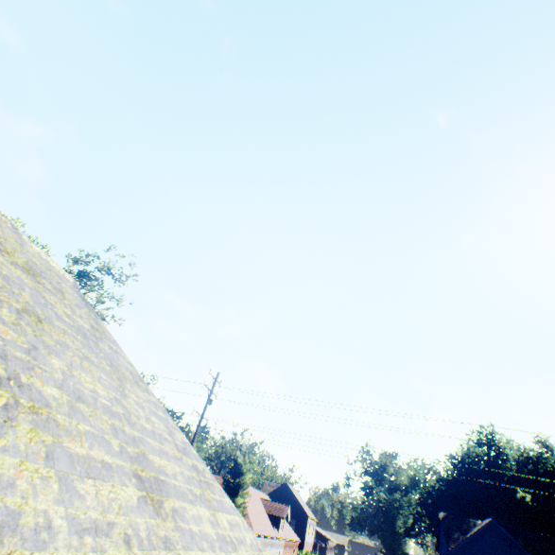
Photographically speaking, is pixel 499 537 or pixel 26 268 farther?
pixel 499 537

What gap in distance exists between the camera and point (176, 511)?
13.8ft

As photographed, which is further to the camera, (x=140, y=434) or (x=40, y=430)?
(x=140, y=434)

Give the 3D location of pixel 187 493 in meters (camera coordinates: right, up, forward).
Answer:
(-1.46, -3.54, 4.96)

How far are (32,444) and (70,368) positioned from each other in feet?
5.57

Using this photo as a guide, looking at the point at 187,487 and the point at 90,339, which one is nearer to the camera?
the point at 187,487

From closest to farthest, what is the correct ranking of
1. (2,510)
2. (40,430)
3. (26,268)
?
(2,510)
(40,430)
(26,268)

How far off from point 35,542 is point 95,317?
525 centimetres

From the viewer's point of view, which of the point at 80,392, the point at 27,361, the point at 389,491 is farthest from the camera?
the point at 389,491

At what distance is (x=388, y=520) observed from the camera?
7528 cm

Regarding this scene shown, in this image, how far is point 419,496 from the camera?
6048 centimetres

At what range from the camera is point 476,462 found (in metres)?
60.3

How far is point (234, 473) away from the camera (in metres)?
31.6

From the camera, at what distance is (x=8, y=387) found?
2.98m

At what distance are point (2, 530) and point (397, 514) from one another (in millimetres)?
97010

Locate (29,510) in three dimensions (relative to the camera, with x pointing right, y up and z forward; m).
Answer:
(-1.85, -1.75, 2.30)

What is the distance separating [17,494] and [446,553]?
5661 cm

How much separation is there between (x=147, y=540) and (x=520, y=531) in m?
59.1

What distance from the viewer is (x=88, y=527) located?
8.79 ft

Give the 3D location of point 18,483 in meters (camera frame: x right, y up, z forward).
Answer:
(-1.98, -1.59, 2.37)

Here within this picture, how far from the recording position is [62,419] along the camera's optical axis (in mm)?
3375

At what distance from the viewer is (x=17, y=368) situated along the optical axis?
3.28 meters

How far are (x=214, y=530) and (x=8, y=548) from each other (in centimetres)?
381
